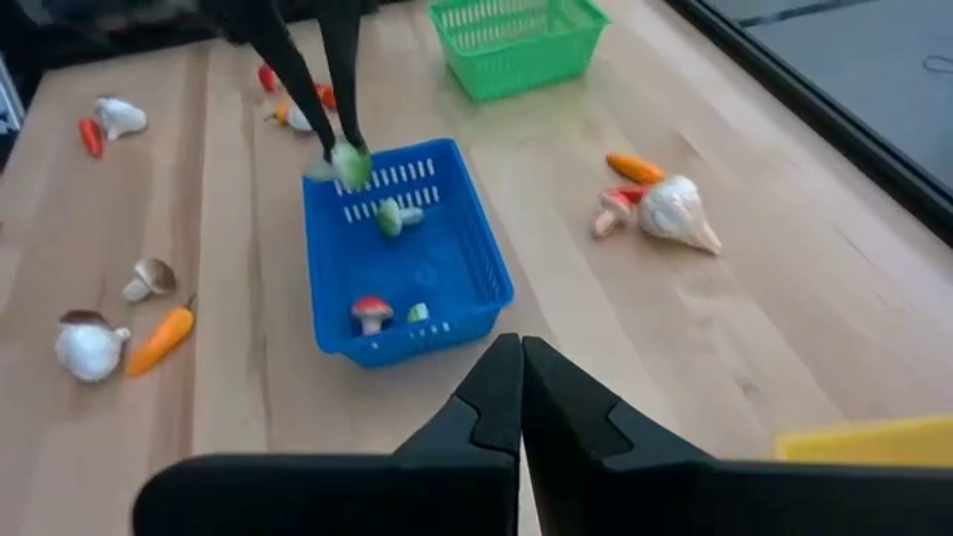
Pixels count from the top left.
Would you disagree or agree that, from the camera's view, the small red-capped mushroom at pixel (373, 311) is not on the gripper's left?
disagree
Scanning sideways across the image, starting from which edge, right or left, would the orange carrot at pixel (633, 168) turn up later?
left
Viewing this photo upside down, on which side of the small red-capped mushroom at pixel (373, 311) does the orange carrot at pixel (633, 168) appear: left or right?
left
Relative to the garlic bulb at pixel (678, 207), is the camera's pointing error a rightward one?
no
